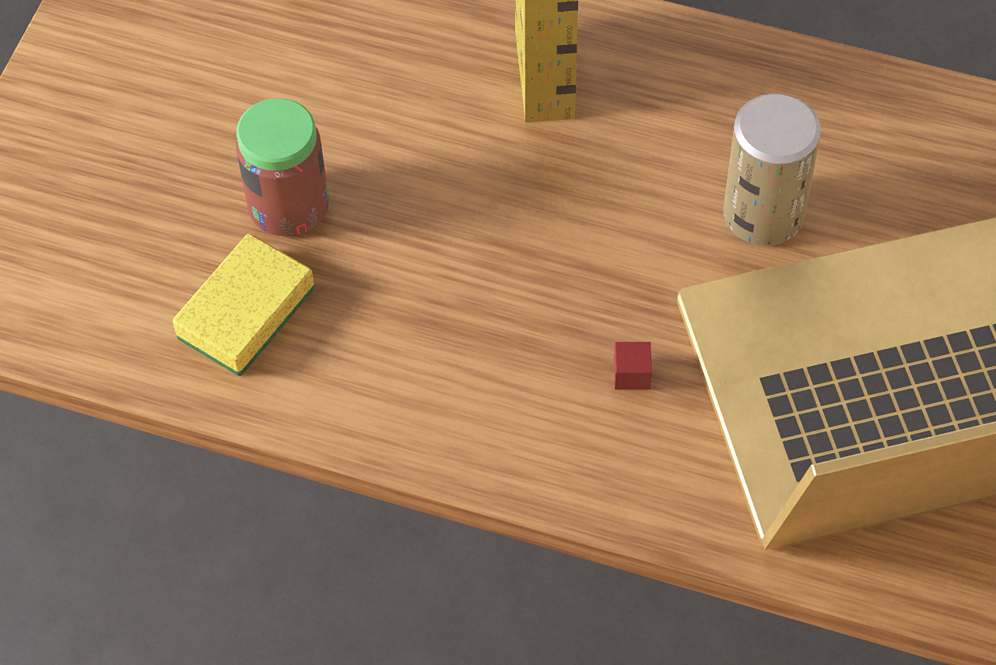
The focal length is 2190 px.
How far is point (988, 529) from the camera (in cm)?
163.2
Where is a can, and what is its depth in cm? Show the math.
Location: (771, 168)
Opposite edges: (729, 163), (812, 175)
Apparent span = √((812 − 729)² + (175 − 163)²) = 84 px
Actual span ≈ 6.5 cm
Distance from the camera = focal length × actual span ÷ apparent span = 2190 × 6.5 ÷ 84 = 169.5 cm
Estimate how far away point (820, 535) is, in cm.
161.9
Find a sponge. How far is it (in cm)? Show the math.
Location: (243, 304)
Opposite edges: (202, 353), (285, 254)
Apparent span = √((285 − 202)² + (353 − 254)²) = 129 px
Actual span ≈ 10.3 cm
Distance from the camera = focal length × actual span ÷ apparent span = 2190 × 10.3 ÷ 129 = 174.9 cm
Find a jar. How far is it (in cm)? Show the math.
Location: (282, 167)
Opposite edges: (241, 175), (323, 159)
Apparent span = √((323 − 241)² + (175 − 159)²) = 84 px
Actual span ≈ 6.5 cm
Distance from the camera = focal length × actual span ÷ apparent span = 2190 × 6.5 ÷ 84 = 169.5 cm
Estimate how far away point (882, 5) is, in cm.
278.3
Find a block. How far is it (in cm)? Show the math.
Location: (633, 365)
Opposite edges: (633, 342), (633, 388)
Apparent span = 388 − 342 = 46 px
Actual span ≈ 3.6 cm
Distance from the camera = focal length × actual span ÷ apparent span = 2190 × 3.6 ÷ 46 = 171.4 cm
